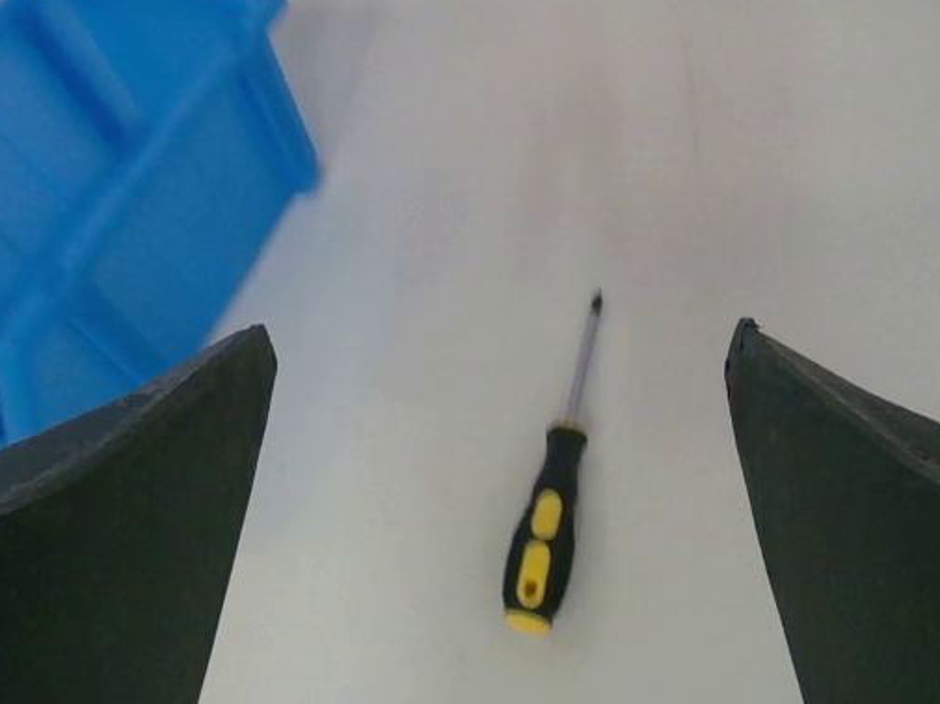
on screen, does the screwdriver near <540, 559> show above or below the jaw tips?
Below.
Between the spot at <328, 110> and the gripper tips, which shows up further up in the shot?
The spot at <328, 110>.
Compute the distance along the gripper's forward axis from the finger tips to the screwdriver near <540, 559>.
0.8 inches.
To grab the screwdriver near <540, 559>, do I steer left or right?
Right.
